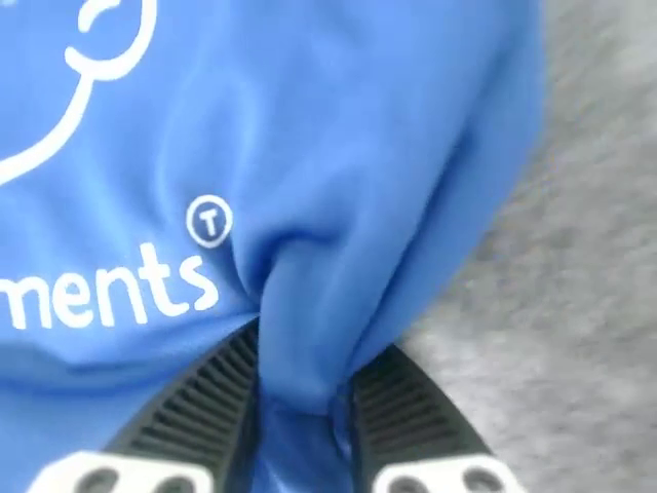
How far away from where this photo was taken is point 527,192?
0.117 meters

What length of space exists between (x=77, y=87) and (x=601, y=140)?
137mm

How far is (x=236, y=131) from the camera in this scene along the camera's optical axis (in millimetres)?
120

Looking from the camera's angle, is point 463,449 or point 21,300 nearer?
point 463,449

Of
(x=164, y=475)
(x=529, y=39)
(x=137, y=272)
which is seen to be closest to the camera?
(x=164, y=475)

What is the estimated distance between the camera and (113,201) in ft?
0.423

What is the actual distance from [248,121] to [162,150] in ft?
0.085

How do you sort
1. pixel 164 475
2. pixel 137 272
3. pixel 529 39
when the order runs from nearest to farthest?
pixel 164 475 < pixel 529 39 < pixel 137 272

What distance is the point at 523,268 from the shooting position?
0.398 ft

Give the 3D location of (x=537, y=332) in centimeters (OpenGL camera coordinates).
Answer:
(5.3, -2.3, -12.4)

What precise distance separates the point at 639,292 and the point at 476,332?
0.135ft

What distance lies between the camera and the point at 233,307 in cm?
12.8

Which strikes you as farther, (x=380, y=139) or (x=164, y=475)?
(x=380, y=139)

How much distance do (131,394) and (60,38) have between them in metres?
0.100

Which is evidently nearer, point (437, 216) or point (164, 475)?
point (164, 475)

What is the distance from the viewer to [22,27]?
125 millimetres

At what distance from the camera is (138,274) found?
130 millimetres

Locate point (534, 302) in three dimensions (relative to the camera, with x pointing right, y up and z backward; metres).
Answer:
(0.051, -0.015, -0.123)

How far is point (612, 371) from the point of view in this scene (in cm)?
12.3

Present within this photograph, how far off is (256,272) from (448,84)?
0.067 metres

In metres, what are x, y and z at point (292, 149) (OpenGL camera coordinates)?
(-0.012, 0.025, -0.118)

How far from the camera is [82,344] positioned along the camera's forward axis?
0.133 metres
